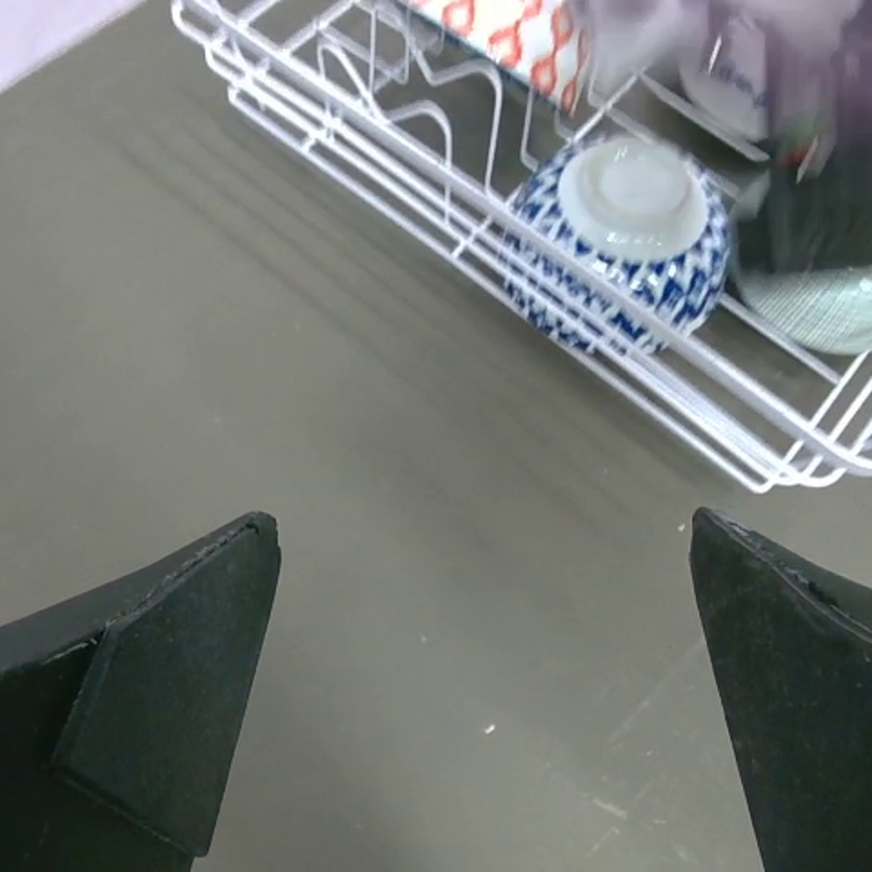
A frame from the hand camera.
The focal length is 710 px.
### What is the depth gap between the gripper fingertips and the blue floral bowl seen at (634, 208), along the approach direction only? No need to be exact.
20cm.

### how far left-right is the rack seen at (407, 118) relative to the hand
No need to be exact.
5cm to the left.

### What's the lateral misalignment of the blue floral bowl seen at (634, 208) relative to the jaws? No need to be exact.
7cm to the right.

### how far forward along the gripper's axis is the rack seen at (407, 118) relative to the finger tips
No need to be exact.
34cm.

